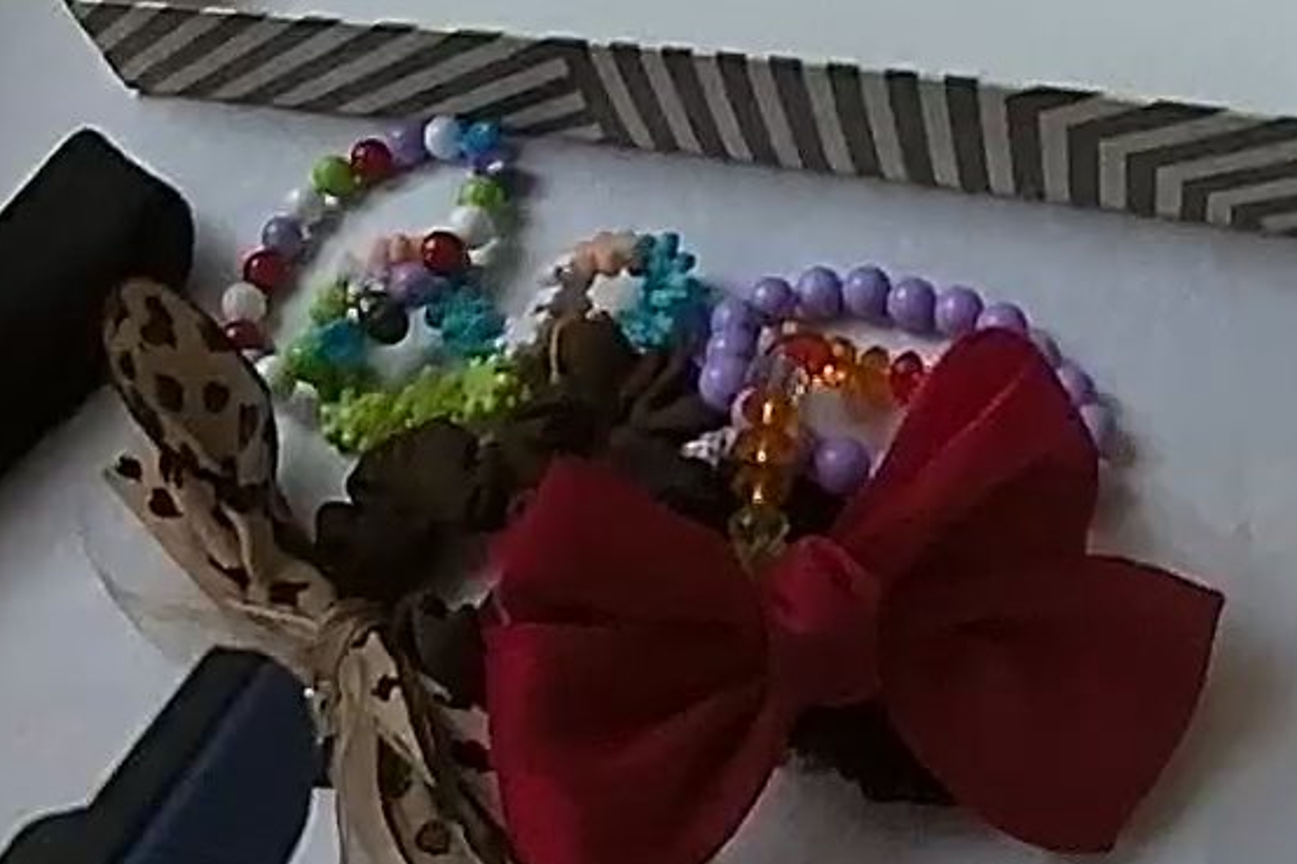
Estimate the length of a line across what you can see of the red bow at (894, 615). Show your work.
Actual size ≈ 10.2 cm
Opposite edges: (488, 684), (1162, 571)
Size in pixels = √((1162 − 488)² + (684 − 571)²) = 683 px
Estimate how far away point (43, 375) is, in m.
0.28
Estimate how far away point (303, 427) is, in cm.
27.7
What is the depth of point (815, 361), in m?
0.25
